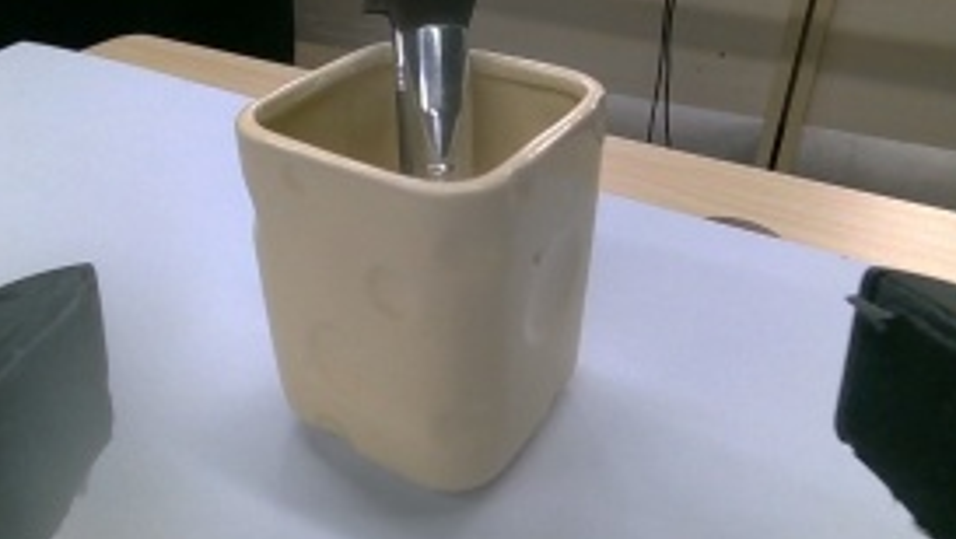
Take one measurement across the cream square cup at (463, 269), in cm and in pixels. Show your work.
Real span: about 9.5 cm
Opposite edges: (255, 262), (584, 274)
Span in the image = sqrt((584 - 255)^2 + (274 - 262)^2) = 329 px
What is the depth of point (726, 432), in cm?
24.4
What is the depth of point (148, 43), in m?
0.661
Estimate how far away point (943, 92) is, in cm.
120.4
